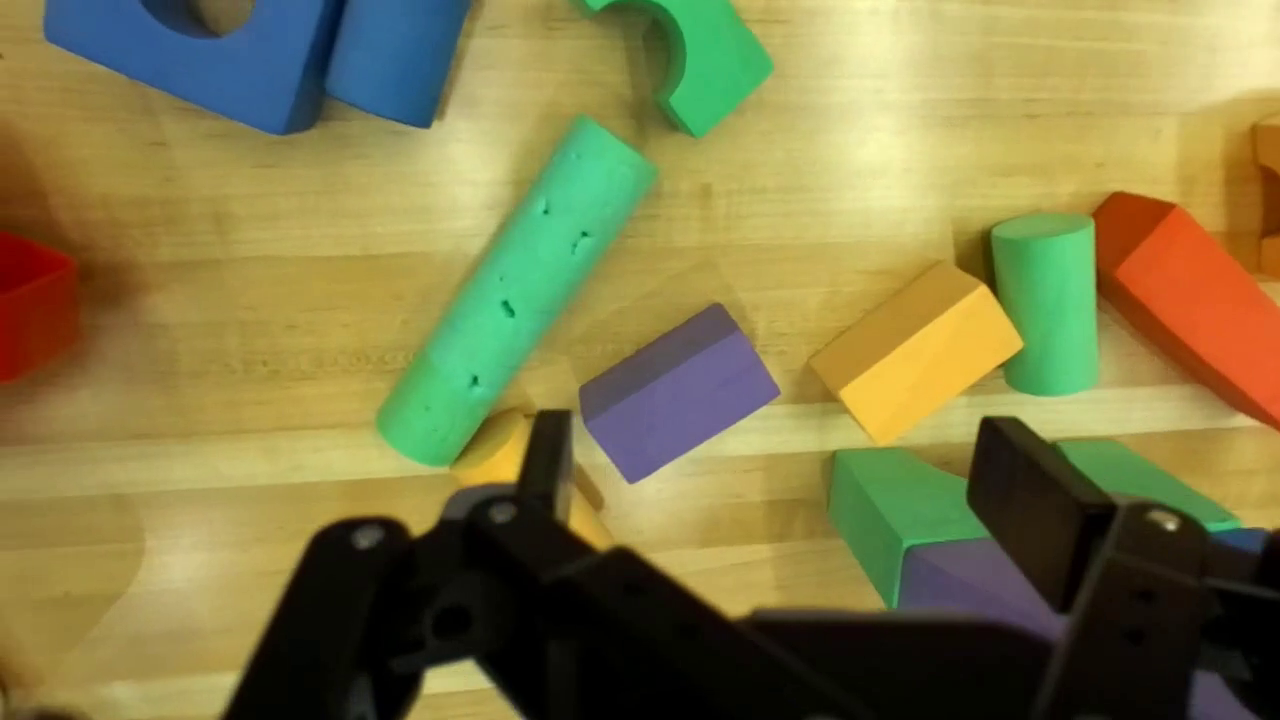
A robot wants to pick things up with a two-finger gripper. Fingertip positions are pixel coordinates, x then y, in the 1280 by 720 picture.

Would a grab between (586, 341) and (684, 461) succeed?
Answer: Yes

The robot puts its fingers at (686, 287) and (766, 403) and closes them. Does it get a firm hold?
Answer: Yes

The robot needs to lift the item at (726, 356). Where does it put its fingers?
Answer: [[606, 328], [756, 416]]

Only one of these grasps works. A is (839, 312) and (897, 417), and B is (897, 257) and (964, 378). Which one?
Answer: B

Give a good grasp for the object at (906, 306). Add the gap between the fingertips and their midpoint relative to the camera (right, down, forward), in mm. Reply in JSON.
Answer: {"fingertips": [[813, 392], [969, 267]], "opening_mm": 86, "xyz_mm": [111, -13, 328]}

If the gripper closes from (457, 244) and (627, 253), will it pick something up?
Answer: Yes

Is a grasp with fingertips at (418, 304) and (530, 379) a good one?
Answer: Yes

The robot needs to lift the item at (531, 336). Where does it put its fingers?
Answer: [[451, 250], [571, 327]]

